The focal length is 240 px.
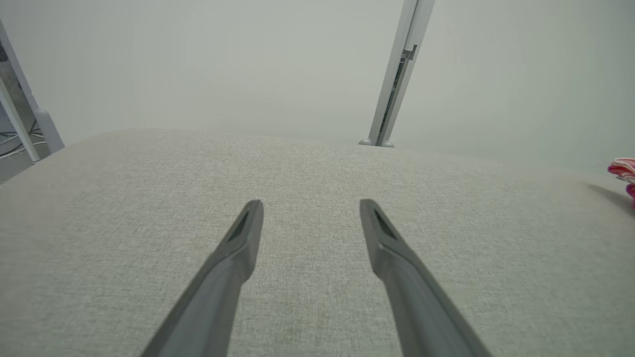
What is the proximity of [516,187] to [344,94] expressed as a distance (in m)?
0.447

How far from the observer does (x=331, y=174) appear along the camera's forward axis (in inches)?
11.87

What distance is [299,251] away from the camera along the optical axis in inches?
7.83

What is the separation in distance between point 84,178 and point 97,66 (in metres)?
0.516

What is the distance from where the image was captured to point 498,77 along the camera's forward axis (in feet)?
2.114

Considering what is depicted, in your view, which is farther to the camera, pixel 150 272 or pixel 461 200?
pixel 461 200

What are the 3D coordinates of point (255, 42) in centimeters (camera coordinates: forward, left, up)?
(57.8, 14.4, 31.1)

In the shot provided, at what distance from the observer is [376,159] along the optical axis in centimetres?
35.5

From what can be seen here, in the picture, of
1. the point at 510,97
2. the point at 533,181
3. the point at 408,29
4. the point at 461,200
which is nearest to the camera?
the point at 461,200

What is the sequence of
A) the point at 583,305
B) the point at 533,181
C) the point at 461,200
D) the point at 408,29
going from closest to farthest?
the point at 583,305 → the point at 461,200 → the point at 533,181 → the point at 408,29

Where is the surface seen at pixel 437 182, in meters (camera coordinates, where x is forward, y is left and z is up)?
(0.310, -0.153, -0.011)

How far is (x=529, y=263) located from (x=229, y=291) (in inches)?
10.29

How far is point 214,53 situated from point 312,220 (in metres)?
0.547

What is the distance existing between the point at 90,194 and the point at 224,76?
0.467 m

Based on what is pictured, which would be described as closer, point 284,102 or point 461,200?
point 461,200

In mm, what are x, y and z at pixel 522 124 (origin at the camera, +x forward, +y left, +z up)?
(720, -620, 150)

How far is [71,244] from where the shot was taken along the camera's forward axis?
0.184 m

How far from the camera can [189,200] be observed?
0.238m

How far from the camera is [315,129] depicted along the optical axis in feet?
2.316

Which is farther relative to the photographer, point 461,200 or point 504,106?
point 504,106

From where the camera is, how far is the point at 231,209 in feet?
0.758

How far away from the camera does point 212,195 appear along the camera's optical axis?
0.810 feet

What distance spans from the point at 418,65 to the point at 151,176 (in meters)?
0.639
